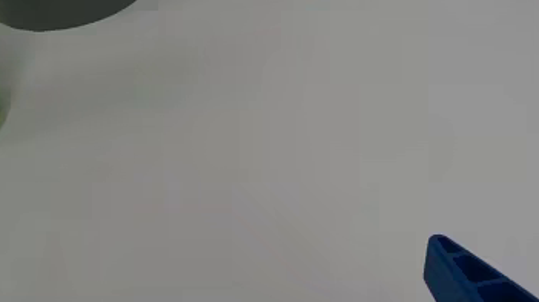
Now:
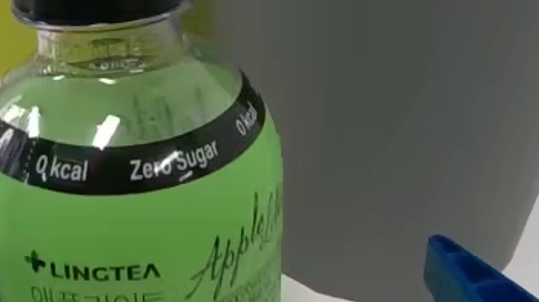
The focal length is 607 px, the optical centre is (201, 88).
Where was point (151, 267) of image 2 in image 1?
out of view
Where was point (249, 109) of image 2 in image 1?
out of view
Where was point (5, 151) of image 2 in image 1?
out of view
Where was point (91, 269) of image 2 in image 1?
out of view
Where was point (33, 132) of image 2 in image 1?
out of view
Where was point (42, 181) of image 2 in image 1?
out of view
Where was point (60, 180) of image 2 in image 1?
out of view
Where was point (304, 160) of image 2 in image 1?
out of view
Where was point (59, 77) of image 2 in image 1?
out of view
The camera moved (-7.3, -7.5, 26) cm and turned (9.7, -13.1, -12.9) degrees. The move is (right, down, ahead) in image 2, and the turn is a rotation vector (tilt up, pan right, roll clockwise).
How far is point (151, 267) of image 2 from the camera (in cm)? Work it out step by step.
Same point in image 1: out of view, so can't triangulate
Depth: about 9.7 cm
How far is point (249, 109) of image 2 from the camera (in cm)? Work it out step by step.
Same point in image 1: out of view, so can't triangulate
Depth: about 11.0 cm
